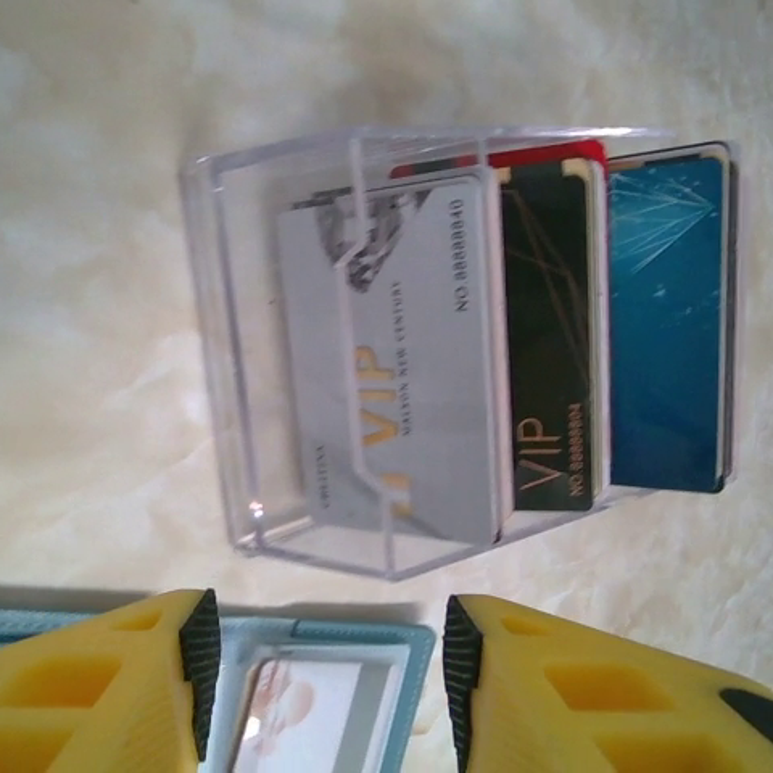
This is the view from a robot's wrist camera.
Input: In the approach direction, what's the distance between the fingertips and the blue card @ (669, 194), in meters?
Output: 0.094 m ahead.
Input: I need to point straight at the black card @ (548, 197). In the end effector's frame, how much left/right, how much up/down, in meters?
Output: Move 0.051 m to the right and 0.047 m up.
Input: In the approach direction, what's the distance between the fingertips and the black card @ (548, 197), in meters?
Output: 0.088 m ahead.
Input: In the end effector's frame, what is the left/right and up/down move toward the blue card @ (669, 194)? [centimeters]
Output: In the gripper frame, pointing the fingers straight at the blue card @ (669, 194) calls for a shift of 8.4 cm to the right and 4.8 cm up.
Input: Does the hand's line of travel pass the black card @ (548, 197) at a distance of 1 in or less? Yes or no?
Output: no
